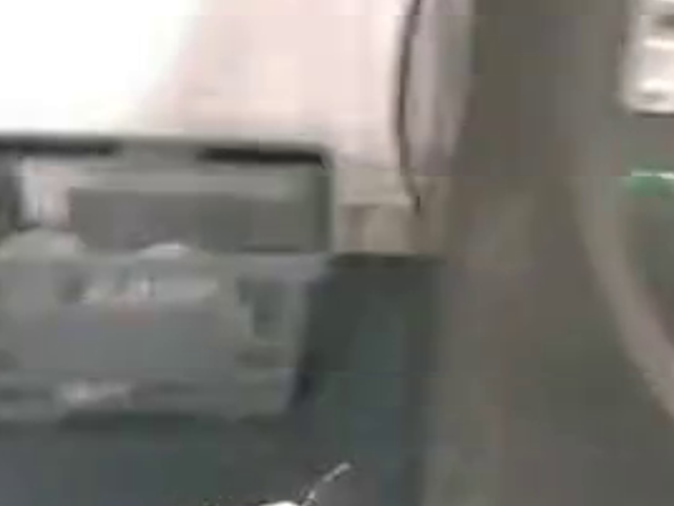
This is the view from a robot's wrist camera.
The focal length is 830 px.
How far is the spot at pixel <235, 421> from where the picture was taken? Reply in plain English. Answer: Along the camera's viewing axis, the spot at pixel <235, 421> is 995 millimetres out.
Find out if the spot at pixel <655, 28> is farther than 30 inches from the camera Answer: no
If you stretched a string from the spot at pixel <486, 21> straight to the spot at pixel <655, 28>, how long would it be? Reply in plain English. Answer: The estimated distance from the spot at pixel <655, 28> to the spot at pixel <486, 21> is 82 millimetres.
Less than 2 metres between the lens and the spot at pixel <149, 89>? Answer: yes
